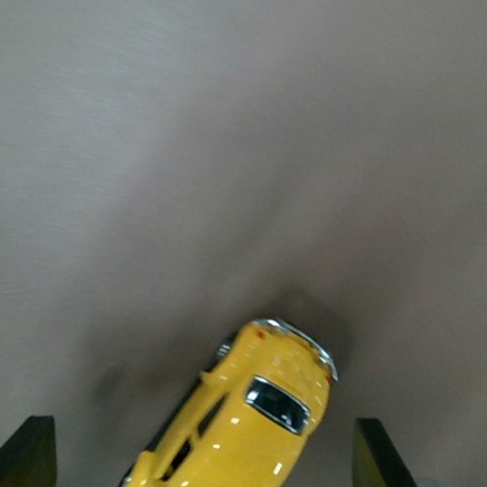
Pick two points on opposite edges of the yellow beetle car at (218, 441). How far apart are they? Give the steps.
Real size: about 4.3 cm
Opposite edges: (176, 409), (278, 486)
Apparent size = sqrt((278 - 176)^2 + (486 - 409)^2) = 128 px
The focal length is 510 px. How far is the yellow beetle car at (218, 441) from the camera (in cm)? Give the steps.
Depth = focal length * real size / apparent size = 510 * 4.3 / 128 = 17.1 cm
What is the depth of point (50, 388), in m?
0.194
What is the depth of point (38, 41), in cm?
17.3
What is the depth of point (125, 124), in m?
0.180
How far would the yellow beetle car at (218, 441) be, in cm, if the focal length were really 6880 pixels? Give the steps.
Depth = focal length * real size / apparent size = 6880 * 4.3 / 128 = 231.1 cm
